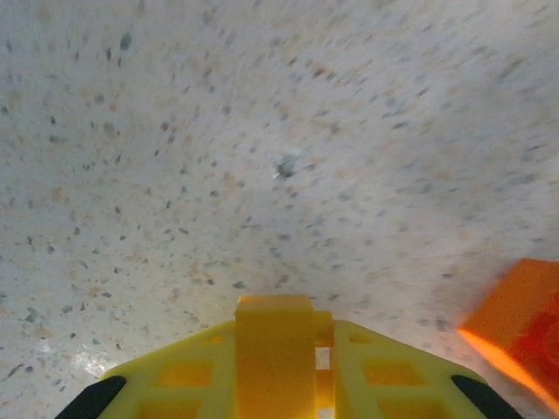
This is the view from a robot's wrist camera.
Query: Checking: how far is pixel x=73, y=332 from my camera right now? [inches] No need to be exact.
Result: Looks like 4 in.
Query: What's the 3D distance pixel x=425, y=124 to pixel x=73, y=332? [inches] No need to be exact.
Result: That's roughly 5 in.
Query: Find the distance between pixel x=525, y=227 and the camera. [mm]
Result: It's about 115 mm away.
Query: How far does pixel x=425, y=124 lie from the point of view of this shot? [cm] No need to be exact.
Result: 11 cm from the camera.
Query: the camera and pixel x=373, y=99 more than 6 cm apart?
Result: Yes.
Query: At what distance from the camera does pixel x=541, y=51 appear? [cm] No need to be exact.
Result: About 12 cm from the camera.
